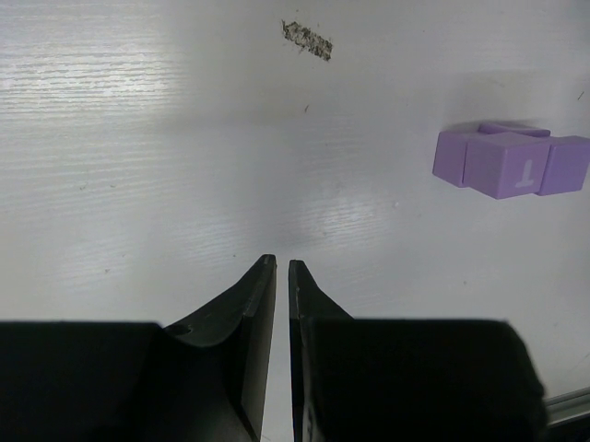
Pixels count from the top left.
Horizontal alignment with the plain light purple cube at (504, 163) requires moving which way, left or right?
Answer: right
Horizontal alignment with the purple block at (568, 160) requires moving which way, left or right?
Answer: right
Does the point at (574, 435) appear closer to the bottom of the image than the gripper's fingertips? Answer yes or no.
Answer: yes
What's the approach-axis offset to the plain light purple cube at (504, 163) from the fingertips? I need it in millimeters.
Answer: ~66 mm
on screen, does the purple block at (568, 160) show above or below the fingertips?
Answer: above
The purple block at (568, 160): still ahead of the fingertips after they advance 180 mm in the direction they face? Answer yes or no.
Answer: no
